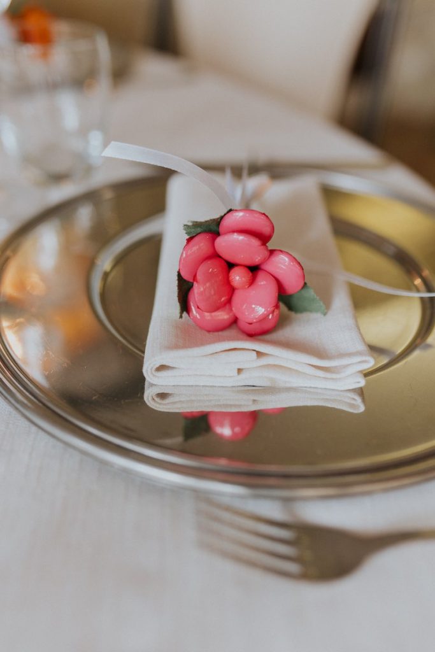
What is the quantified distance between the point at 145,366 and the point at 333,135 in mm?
588

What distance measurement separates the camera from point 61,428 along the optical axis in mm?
381

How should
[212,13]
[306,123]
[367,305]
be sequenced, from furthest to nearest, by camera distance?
[212,13], [306,123], [367,305]

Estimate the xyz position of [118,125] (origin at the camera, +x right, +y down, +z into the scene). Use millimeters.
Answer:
(-145, -292, 874)

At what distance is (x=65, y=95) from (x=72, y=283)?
1.11 feet

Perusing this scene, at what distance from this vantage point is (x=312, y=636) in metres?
0.30

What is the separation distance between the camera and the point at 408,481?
1.18 feet

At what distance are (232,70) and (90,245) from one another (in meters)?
0.89

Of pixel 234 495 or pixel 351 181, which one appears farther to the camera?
pixel 351 181

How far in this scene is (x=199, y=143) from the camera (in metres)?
0.83

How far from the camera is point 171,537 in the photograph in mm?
343

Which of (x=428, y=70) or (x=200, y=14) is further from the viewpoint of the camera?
(x=428, y=70)

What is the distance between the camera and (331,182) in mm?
741

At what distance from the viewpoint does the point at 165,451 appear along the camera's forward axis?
1.21 feet

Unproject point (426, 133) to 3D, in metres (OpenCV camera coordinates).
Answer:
(0.86, -0.80, 2.48)

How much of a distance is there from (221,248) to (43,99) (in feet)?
1.55

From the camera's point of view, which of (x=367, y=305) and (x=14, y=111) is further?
(x=14, y=111)

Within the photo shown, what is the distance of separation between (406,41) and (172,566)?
8.37 feet

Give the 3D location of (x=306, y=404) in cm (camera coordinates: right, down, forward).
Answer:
(6, 5, 41)

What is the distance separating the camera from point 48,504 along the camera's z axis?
36 cm

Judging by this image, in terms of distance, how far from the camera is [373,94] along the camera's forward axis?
1682 millimetres

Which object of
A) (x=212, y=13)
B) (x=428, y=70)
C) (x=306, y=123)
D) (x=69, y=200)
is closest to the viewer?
(x=69, y=200)

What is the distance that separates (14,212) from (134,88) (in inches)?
16.3
